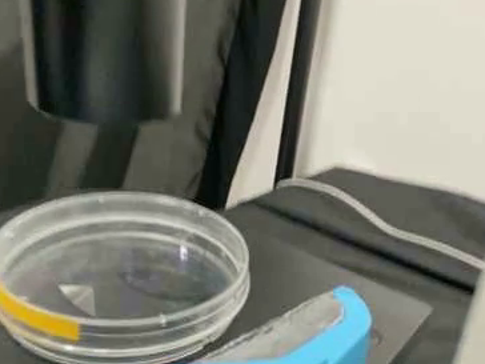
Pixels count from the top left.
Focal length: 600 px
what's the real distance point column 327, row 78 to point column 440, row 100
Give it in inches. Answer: around 8.6 inches
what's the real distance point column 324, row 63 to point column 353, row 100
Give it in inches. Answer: around 3.5 inches
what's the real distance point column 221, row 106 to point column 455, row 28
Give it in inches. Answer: around 18.5 inches
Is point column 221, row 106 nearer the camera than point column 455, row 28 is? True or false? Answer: false
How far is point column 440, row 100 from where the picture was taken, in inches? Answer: around 39.7 inches
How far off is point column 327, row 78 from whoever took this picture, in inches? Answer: around 44.5 inches
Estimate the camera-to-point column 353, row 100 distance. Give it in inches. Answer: around 43.6 inches
